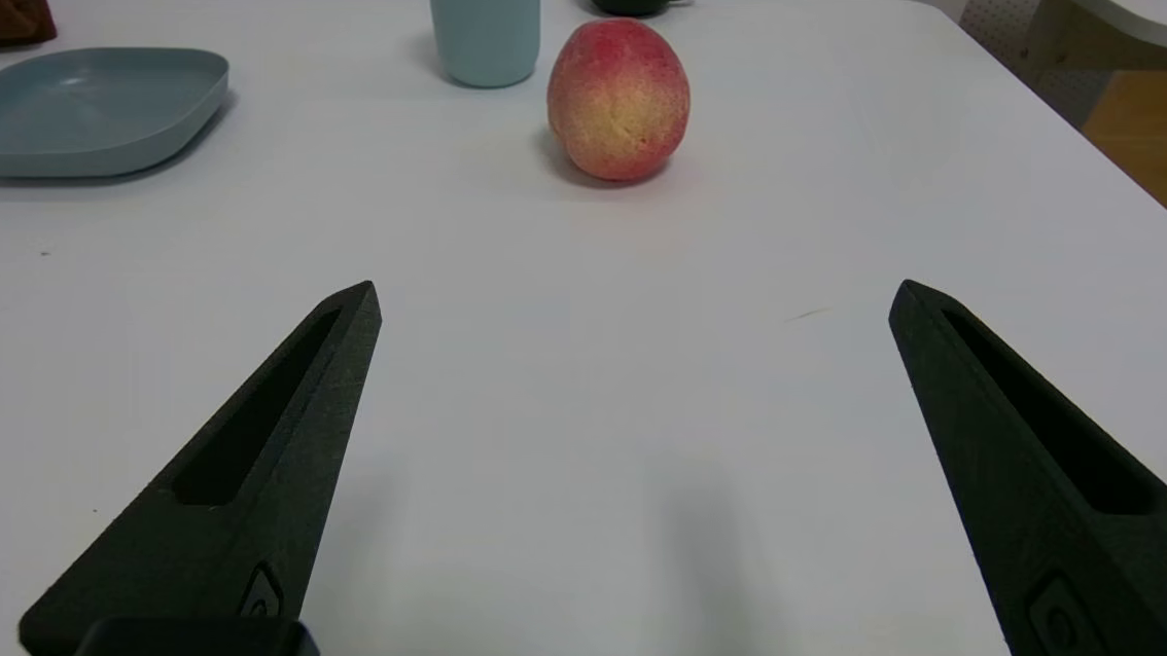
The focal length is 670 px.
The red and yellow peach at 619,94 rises 7.1 cm from the tabletop.
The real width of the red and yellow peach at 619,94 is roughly 6.8 cm.
